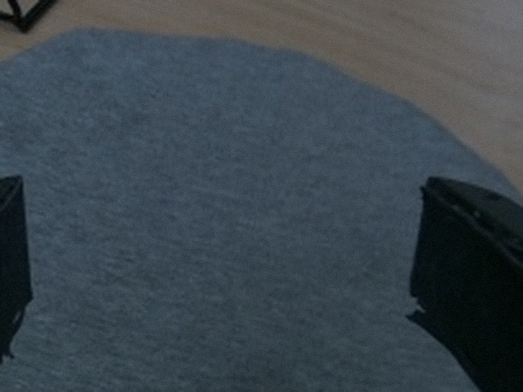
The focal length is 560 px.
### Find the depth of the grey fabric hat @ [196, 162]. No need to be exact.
18 centimeters

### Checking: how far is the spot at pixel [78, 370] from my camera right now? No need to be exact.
14 centimeters

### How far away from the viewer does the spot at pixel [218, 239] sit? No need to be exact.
17 centimeters

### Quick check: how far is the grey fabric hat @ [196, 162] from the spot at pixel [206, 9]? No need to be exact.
9 centimeters

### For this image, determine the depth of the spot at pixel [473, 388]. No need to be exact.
17 centimeters

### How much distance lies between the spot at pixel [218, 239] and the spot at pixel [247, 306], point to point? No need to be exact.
2 centimeters

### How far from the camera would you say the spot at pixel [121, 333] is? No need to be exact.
15 centimeters

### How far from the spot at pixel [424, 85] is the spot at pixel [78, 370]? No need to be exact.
17 centimeters

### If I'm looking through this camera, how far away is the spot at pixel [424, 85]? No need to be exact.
24 centimeters

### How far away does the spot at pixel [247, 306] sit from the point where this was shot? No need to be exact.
16 centimeters

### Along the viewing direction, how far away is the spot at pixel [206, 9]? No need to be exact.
24 centimeters

